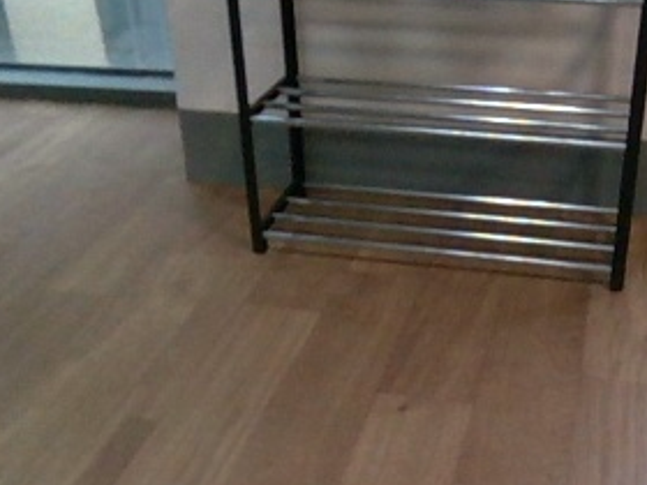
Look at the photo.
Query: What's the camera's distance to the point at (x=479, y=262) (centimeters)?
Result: 120.8 cm
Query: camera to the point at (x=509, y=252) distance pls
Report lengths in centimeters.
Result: 122.3 cm
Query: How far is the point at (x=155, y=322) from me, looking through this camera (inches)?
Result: 44.4 in
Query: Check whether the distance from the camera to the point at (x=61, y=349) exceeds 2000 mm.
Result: no
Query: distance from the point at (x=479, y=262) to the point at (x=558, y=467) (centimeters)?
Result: 41.1 cm
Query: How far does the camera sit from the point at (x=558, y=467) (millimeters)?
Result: 842 mm
